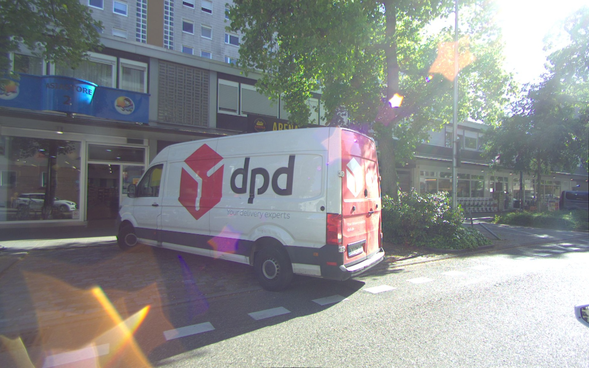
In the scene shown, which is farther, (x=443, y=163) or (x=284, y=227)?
(x=443, y=163)

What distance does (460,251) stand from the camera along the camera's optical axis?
7935mm

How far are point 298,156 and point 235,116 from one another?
35.5ft

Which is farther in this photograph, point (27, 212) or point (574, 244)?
point (27, 212)

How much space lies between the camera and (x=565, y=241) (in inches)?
380

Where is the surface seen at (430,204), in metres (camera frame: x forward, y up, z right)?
(8.97, -0.52, 3.99)

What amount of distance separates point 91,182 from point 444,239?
26.1 m

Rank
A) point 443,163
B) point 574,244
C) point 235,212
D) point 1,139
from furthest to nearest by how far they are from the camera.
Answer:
point 443,163
point 1,139
point 574,244
point 235,212

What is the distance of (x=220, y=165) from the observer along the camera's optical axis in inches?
219

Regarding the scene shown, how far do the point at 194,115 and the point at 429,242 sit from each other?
428 inches

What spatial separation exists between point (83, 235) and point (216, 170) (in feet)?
19.1

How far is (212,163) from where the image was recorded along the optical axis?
18.6 feet

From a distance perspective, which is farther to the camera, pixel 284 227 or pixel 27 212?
pixel 27 212

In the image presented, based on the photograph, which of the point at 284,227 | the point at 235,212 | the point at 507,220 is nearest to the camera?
the point at 284,227

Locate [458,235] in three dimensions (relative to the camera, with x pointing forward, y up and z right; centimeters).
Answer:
(840, -131, 449)

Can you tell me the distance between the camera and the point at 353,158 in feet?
15.7

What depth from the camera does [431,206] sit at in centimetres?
889

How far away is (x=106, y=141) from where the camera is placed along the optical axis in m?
12.2

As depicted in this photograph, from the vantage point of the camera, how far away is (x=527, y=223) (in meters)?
15.4

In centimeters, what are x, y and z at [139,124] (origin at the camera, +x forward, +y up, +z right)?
(1061, 208, -553)

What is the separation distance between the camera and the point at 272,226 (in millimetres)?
4749

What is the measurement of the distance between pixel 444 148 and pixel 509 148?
19.1ft

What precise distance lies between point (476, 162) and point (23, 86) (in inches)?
983
